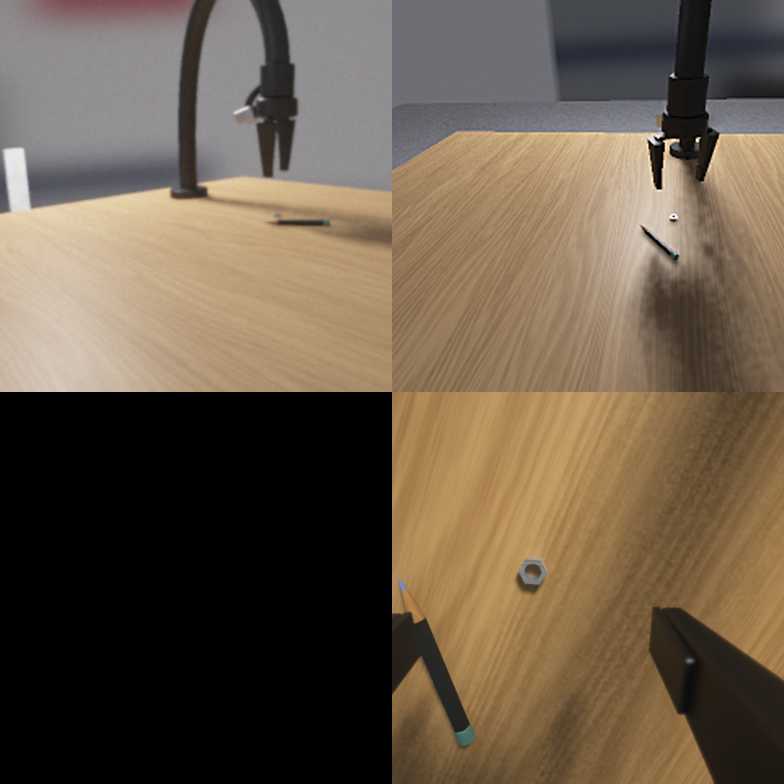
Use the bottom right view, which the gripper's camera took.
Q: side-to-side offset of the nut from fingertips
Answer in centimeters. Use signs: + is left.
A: +0.8
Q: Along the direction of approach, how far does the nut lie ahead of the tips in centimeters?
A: 7.1
